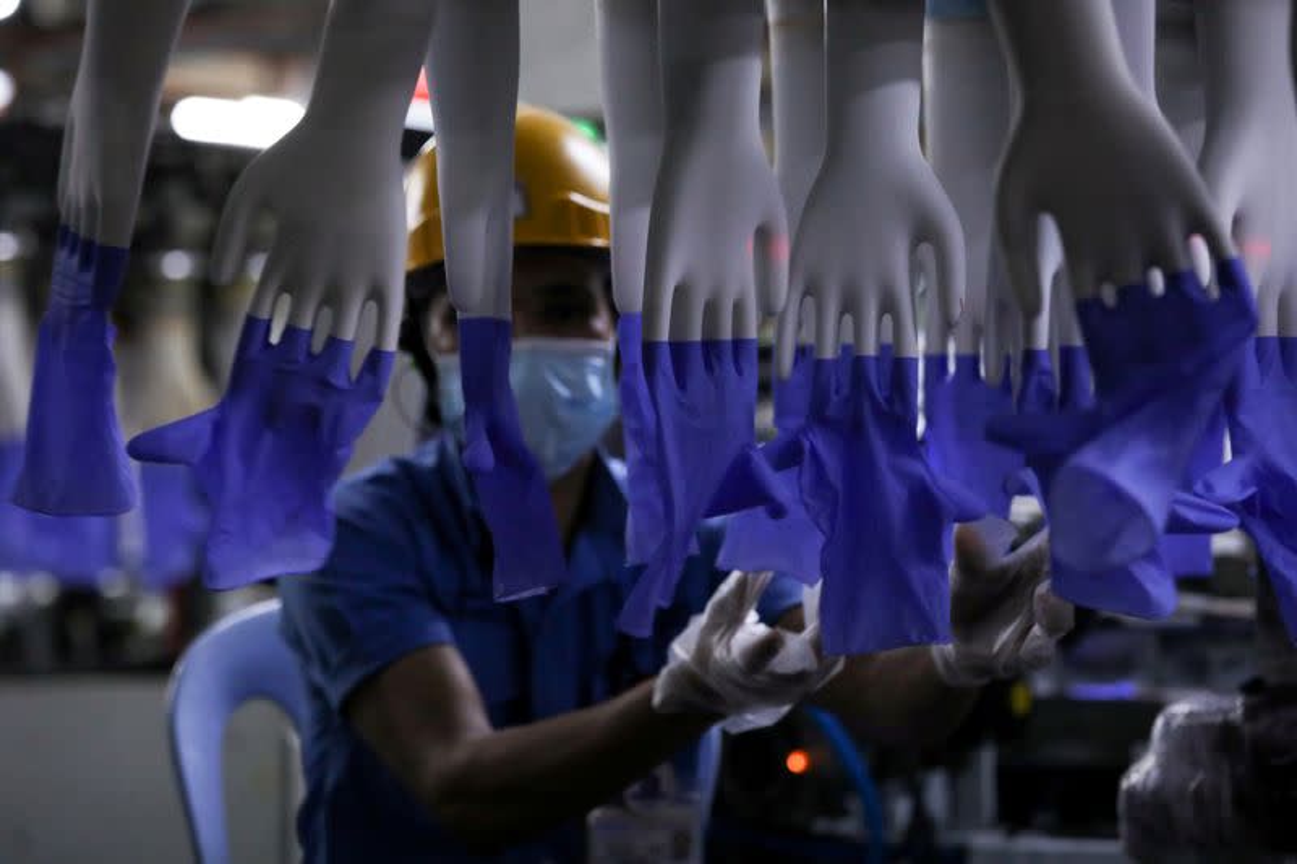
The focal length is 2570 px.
- Say the depth of the white latex glove on hand @ (743, 660).
- ~2.18m
- Say the depth of the worker @ (552, 665).
- ~2.87m
- Say the depth of the blue face mask @ (547, 396).
- ~2.64m
- Say the depth of the surface at (367, 140).
- ~1.78m
